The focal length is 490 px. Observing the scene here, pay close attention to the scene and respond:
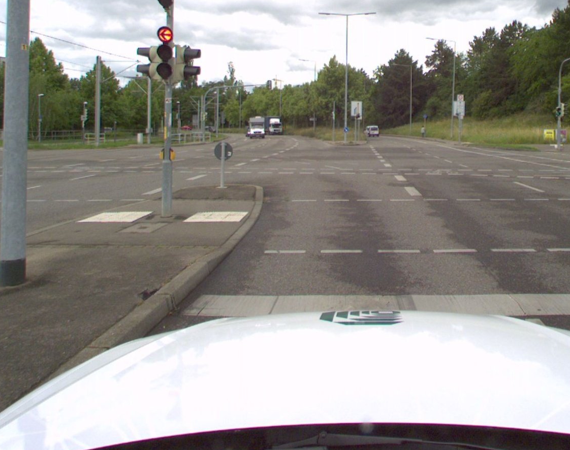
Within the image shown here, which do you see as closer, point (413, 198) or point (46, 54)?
point (413, 198)

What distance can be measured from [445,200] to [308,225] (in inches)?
134

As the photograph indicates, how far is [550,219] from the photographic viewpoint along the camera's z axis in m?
7.42

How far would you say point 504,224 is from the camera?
727 cm

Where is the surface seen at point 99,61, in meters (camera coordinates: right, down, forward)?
(-26.22, -23.24, 71.81)

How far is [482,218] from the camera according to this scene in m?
7.79

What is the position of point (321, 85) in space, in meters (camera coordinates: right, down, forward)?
(4.60, -16.87, 58.93)

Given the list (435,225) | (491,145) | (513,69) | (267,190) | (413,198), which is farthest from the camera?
(513,69)

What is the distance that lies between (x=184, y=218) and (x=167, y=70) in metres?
2.39

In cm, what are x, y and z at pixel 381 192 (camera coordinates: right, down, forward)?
(222, -70, 1100)

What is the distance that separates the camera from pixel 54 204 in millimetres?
10784

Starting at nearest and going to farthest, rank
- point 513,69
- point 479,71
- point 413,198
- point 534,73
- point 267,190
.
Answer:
point 413,198 → point 267,190 → point 534,73 → point 513,69 → point 479,71

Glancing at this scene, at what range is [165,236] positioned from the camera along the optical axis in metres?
7.16

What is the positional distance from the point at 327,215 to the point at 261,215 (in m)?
1.15

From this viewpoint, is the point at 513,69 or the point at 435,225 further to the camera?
the point at 513,69

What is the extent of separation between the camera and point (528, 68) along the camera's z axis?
53702 mm

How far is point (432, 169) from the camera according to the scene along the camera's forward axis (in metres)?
16.8

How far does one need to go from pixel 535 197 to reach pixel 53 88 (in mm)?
54990

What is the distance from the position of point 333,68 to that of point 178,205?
54.3 meters

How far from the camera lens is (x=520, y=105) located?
61.4 meters

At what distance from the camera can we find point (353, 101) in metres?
59.2

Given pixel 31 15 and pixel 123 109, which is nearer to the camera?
pixel 31 15

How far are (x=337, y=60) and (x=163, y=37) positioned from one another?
5620cm
